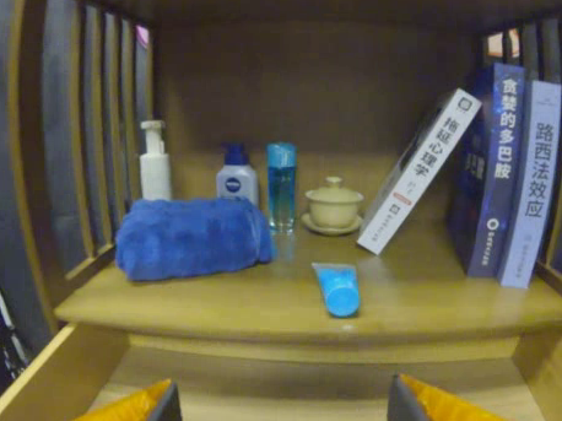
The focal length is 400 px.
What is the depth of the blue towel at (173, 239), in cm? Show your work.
Physical size ≈ 17.1 cm
Edges: (116, 241), (271, 238)
Size in the image = sqrt((271 - 116)^2 + (241 - 238)^2) = 155 px
Depth = focal length * physical size / size in the image = 400 * 17.1 / 155 = 44.1 cm
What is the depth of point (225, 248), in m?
0.429
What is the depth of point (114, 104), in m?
0.450
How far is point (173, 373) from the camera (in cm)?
43.5
